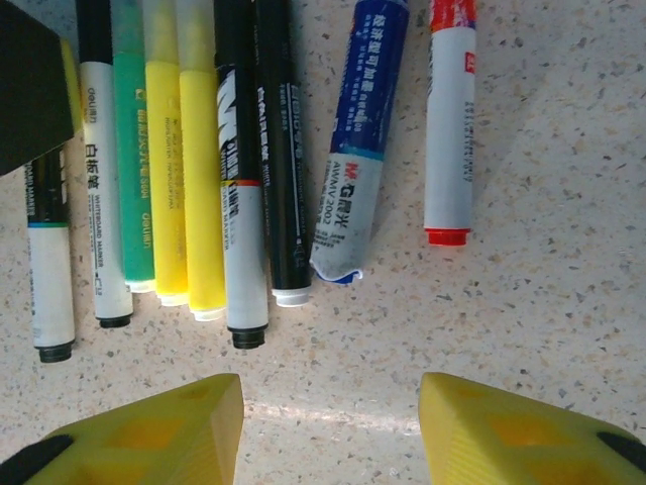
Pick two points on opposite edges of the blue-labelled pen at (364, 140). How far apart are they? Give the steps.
True size ≈ 1.8 cm
Edge pixels: (332, 134), (386, 144)
Apparent size = sqrt((386 - 332)^2 + (144 - 134)^2) = 55 px
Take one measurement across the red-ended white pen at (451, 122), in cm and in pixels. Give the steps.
True size ≈ 1.5 cm
Edge pixels: (426, 122), (473, 123)
Apparent size = sqrt((473 - 426)^2 + (123 - 122)^2) = 47 px
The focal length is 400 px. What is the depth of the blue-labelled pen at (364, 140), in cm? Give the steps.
Depth = focal length * true size / apparent size = 400 * 1.8 / 55 = 13.1 cm
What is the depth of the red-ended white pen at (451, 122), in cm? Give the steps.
Depth = focal length * true size / apparent size = 400 * 1.5 / 47 = 12.8 cm
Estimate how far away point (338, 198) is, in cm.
13.3
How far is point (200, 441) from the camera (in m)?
0.067
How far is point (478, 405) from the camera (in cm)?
7.2
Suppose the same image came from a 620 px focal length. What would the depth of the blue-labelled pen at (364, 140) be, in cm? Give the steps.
Depth = focal length * true size / apparent size = 620 * 1.8 / 55 = 20.3 cm
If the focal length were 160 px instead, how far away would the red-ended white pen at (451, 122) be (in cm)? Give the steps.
Depth = focal length * true size / apparent size = 160 * 1.5 / 47 = 5.1 cm
